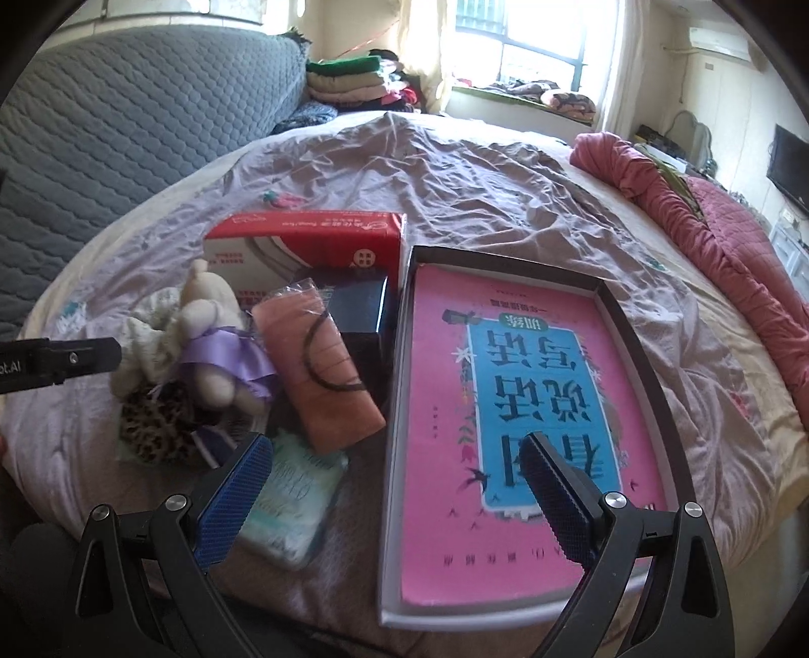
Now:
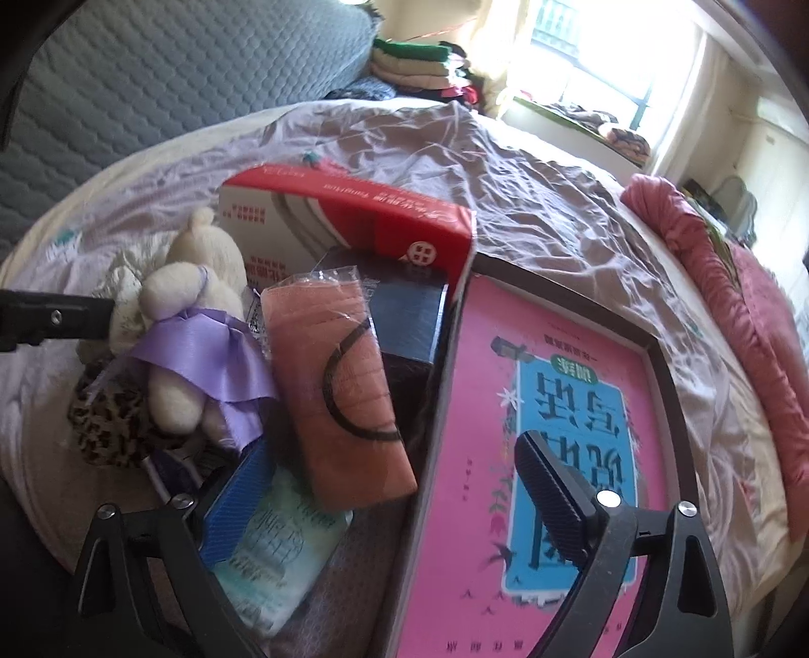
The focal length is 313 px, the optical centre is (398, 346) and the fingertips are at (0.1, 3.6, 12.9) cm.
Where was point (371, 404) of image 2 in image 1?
[339, 367]
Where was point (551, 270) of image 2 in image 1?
[493, 244]
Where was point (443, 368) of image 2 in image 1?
[395, 338]
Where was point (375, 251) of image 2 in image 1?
[330, 265]
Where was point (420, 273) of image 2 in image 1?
[368, 273]
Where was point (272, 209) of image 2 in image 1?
[247, 251]
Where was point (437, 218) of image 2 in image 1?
[371, 228]
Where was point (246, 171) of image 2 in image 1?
[219, 223]
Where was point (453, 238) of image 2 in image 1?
[386, 241]
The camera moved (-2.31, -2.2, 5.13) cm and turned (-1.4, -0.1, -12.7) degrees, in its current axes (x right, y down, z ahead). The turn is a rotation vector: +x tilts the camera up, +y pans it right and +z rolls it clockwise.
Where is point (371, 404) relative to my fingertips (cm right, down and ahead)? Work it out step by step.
Same point in image 1: (339, 367)
Lens distortion: small
Without the rotation = (339, 367) rotated by (1.4, 0.1, 12.7) degrees = (337, 346)
Disparity in y = 346 − 404 = -58 px
Pixels from centre = 346 − 346 = 0 px
Depth = (focal length × move down − pixels from centre × move ahead) / disparity = (313 × (-2.2) − 0 × 5.13) / (-58) = (-688.6 − 0) / (-58) = -688.6 / (-58) = 11.9 cm
Right of the camera = (x − centre x) × depth / focal length = (371 − 398) × 11.9 / 313 = -1.0 cm
Down from the camera = (y − centre y) × depth / focal length = (404 − 346) × 11.9 / 313 = 2.2 cm
Offset = (right, down, depth) − fingertips = (-1.0, 2.2, 11.9) − (0.1, 3.6, 12.9) = (-1.1, -1.4, -1.0) cm
Between the fingers? maybe
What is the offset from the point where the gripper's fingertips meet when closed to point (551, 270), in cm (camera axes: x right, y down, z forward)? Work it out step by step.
Same point in image 1: (493, 244)
Lens distortion: too large to triangulate
Depth ≈ 29.0 cm
Right of the camera ≈ 15.9 cm
Down from the camera ≈ -7.9 cm
Offset = (right, down, depth) − fingertips = (15.9, -7.9, 29.0) − (0.1, 3.6, 12.9) = (15.8, -11.5, 16.1) cm
Between the fingers? no
